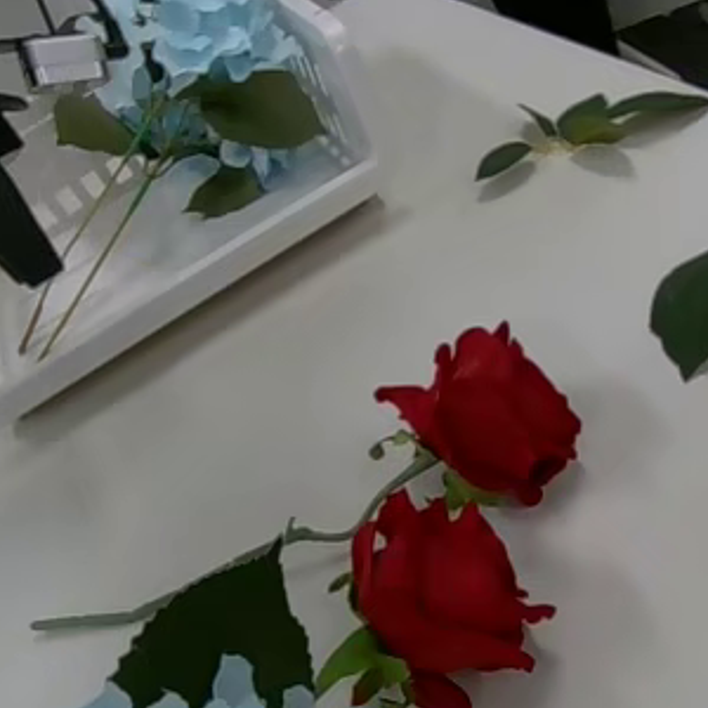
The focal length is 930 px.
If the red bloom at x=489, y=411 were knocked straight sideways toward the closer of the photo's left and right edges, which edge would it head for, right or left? right
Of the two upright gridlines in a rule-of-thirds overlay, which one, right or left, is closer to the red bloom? right
